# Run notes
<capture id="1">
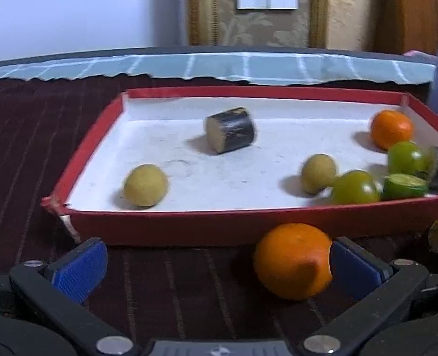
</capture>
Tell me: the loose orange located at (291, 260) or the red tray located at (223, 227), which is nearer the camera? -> The loose orange.
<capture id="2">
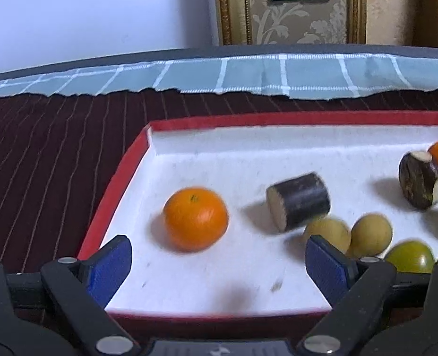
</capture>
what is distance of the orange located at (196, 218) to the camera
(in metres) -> Approx. 0.219 m.
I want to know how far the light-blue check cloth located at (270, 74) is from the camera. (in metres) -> Approx. 0.481 m.
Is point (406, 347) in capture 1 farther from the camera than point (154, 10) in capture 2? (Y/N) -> N.
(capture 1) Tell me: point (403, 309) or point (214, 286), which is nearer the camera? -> Point (403, 309).
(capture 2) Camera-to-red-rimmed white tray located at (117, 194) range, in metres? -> Approx. 0.245 m.
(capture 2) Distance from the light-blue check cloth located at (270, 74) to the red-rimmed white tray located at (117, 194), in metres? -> Approx. 0.318 m.
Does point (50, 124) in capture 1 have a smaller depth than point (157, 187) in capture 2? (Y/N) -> N.
